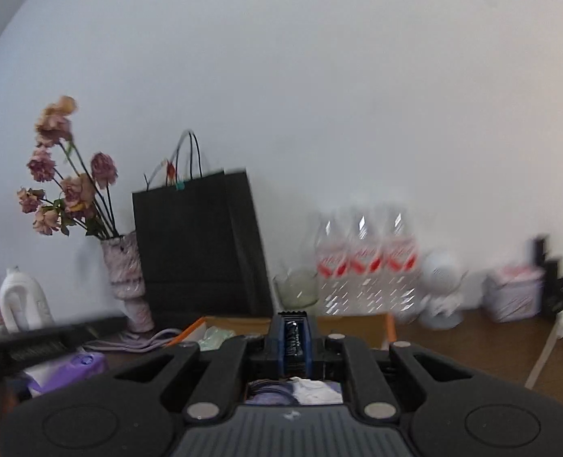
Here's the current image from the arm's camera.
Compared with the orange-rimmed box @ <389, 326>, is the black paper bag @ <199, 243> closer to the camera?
No.

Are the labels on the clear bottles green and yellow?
No, the labels on the clear bottles are red and white.

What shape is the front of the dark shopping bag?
Roughly rectangular

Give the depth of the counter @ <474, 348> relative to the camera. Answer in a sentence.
It's 14.6 inches away.

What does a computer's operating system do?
It manages the computer's hardware and lets other programs run on it.

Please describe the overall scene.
A brown surface against a plain pale wall holds a vase of flowers, a dark bag, some clear bottles and an orange-edged box, along with other household items. The dark parts of a gripper fill the bottom of the view, and the right side looks blurry.

